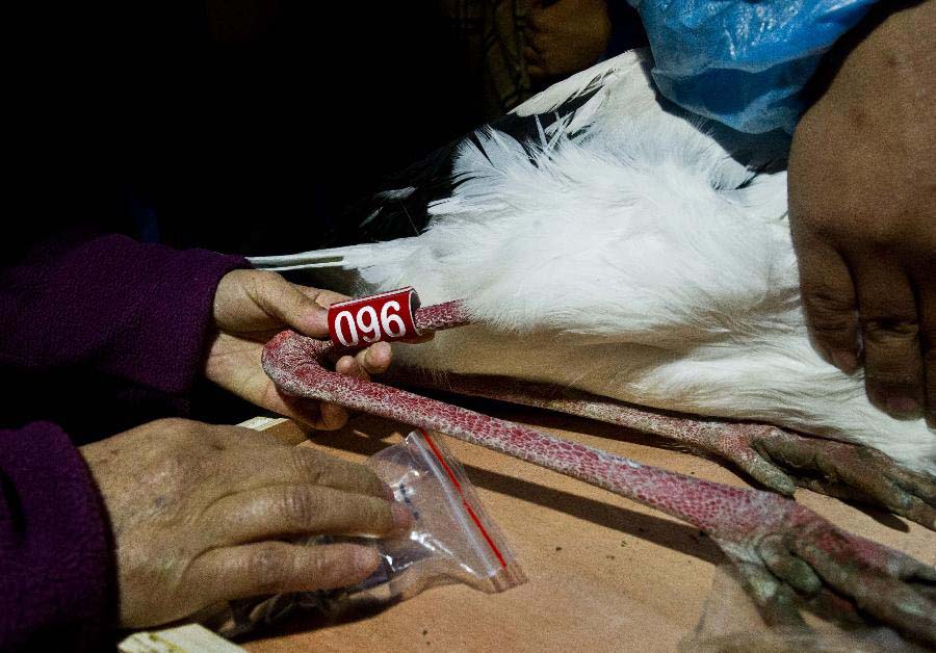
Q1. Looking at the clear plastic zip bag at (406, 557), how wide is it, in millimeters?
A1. About 72 mm across.

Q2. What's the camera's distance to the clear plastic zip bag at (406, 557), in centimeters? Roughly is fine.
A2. Its depth is about 53 cm.

